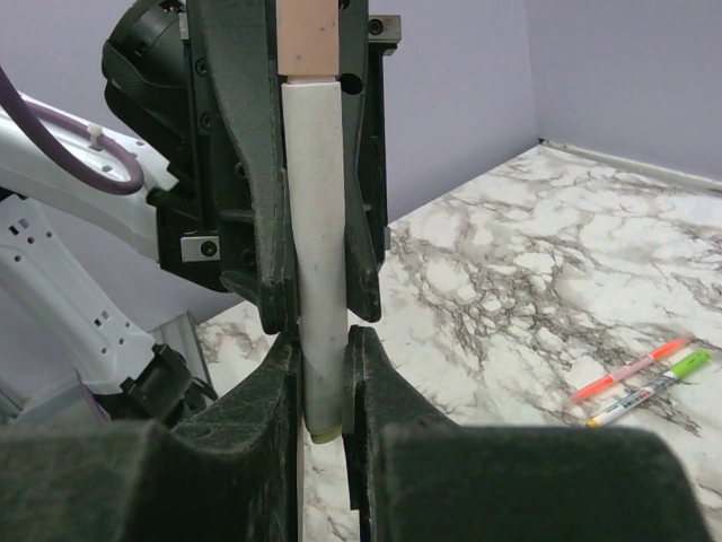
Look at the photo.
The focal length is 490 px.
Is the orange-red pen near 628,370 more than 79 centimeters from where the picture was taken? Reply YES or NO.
NO

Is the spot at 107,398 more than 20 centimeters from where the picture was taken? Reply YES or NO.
YES

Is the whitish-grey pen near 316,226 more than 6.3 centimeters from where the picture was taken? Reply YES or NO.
YES

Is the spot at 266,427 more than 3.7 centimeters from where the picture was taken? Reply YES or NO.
YES

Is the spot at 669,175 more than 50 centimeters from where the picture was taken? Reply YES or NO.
YES

